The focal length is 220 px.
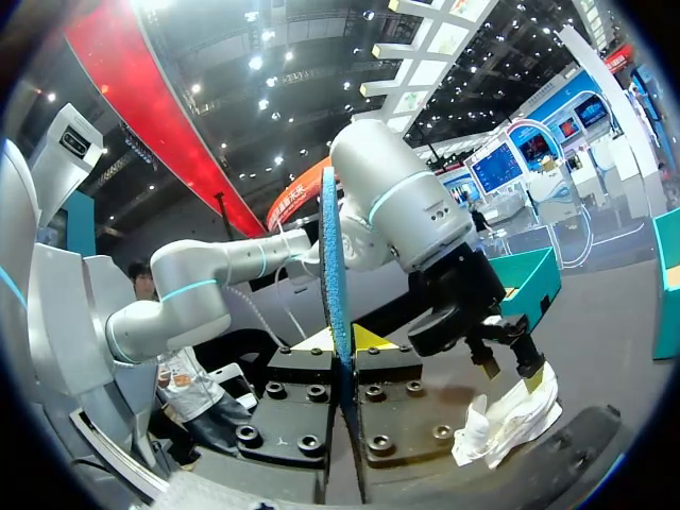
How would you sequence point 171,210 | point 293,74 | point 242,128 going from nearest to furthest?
point 293,74
point 242,128
point 171,210

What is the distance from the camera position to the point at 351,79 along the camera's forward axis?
15.935ft

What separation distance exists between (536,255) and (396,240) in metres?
0.66

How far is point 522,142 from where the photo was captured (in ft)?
15.22

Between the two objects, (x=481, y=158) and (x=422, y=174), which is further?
(x=481, y=158)

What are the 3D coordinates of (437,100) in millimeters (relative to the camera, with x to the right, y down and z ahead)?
(3209, -5023, 6202)

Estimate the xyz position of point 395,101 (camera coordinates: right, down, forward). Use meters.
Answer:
(1.558, -4.392, 5.791)

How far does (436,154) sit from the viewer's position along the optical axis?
284.25 inches

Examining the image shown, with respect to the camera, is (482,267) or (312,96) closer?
(482,267)

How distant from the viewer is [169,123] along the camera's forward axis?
11.043ft

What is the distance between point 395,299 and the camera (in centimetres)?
273.1

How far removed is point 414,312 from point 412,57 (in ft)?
20.32

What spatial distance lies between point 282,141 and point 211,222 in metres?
3.49

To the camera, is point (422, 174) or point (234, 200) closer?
point (422, 174)

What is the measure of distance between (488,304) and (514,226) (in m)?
6.52

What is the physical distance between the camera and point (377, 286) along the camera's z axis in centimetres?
270.1

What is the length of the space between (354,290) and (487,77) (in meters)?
8.74

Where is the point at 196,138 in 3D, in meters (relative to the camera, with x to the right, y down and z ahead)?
(-3.560, -2.540, 4.096)

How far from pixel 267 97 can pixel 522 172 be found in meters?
7.28

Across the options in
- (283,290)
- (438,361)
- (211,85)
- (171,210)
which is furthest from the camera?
(171,210)

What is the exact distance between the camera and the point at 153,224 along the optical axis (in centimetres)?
562.5

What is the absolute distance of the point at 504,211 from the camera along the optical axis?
17.313 ft

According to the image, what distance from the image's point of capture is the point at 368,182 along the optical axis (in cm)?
23.7
